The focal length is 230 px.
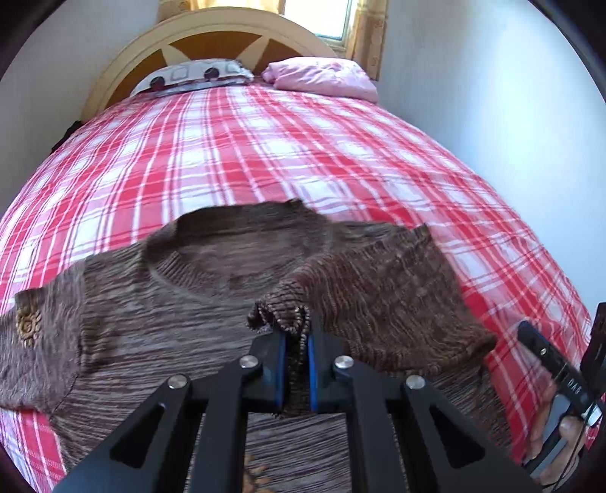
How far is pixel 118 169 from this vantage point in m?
0.322

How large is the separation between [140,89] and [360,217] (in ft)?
3.959

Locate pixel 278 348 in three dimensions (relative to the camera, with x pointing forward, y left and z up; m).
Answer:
(0.091, 0.007, -0.037)

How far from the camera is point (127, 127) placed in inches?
19.82

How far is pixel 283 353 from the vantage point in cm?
8.8

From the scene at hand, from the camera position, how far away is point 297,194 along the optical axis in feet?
0.991

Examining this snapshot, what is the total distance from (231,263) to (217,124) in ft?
1.458

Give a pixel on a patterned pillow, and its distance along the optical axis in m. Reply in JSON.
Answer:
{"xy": [197, 76], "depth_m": 0.790}

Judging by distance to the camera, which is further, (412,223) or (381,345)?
(412,223)

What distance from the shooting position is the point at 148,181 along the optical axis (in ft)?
0.944

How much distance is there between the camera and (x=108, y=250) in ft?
0.654

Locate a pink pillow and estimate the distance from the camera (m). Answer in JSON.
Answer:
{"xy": [322, 77], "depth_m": 0.874}

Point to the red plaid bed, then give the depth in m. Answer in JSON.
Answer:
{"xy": [264, 151], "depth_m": 0.387}

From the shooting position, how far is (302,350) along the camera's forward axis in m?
0.106

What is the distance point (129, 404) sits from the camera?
115 millimetres

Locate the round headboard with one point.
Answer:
[212, 34]

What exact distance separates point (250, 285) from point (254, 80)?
1.306 metres

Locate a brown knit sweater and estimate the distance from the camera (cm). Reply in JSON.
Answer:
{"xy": [159, 303], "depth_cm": 17.5}

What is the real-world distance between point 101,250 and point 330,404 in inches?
11.02

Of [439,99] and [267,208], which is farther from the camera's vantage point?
[439,99]

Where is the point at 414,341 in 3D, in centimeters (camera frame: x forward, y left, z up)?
(16.7, -9.9, -7.0)

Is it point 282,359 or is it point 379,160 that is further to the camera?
point 379,160
